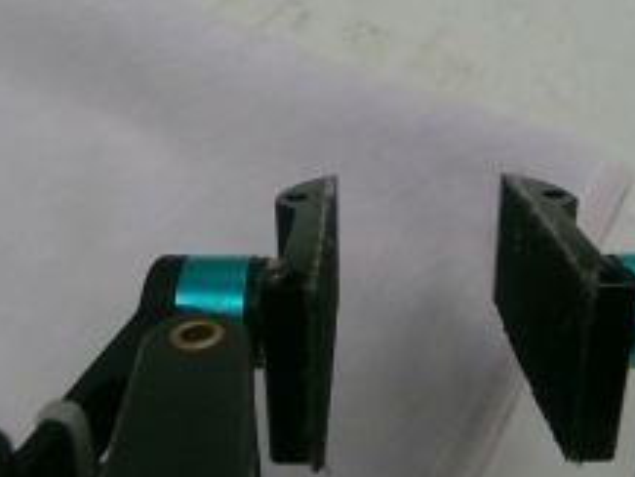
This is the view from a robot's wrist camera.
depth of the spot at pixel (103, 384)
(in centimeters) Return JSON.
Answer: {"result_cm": 7.4}
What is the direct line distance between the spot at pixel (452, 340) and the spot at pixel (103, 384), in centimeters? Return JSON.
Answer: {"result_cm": 9.0}
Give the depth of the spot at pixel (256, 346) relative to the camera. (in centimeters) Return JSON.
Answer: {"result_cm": 8.1}
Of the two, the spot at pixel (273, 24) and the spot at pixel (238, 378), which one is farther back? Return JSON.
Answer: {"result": "spot at pixel (273, 24)"}
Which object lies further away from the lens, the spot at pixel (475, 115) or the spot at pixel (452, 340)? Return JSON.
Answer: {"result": "spot at pixel (475, 115)"}
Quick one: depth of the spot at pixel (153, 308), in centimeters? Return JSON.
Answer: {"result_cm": 8.3}
